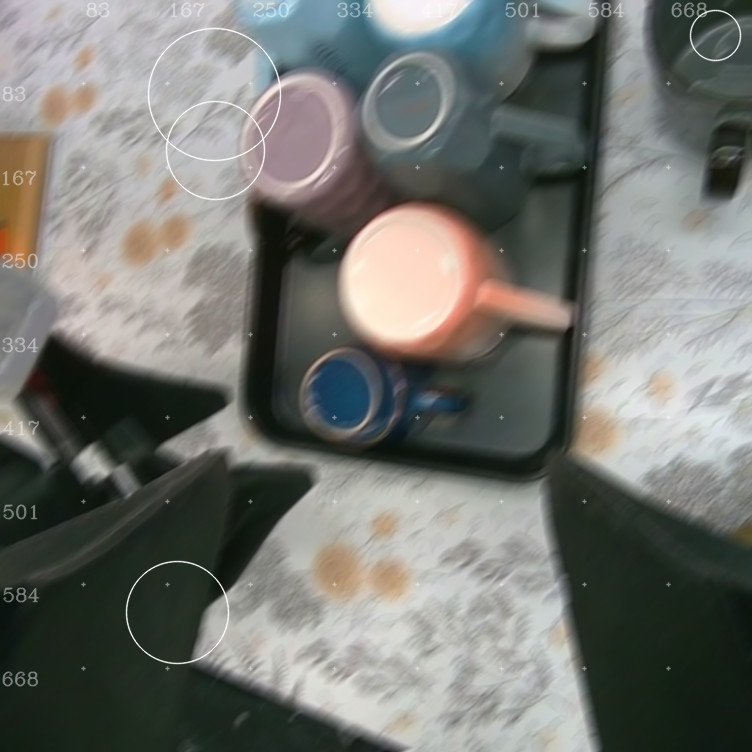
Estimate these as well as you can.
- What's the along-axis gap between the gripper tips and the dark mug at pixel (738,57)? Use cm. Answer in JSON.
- {"result_cm": 28}
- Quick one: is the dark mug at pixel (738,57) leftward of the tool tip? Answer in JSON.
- {"result": false}
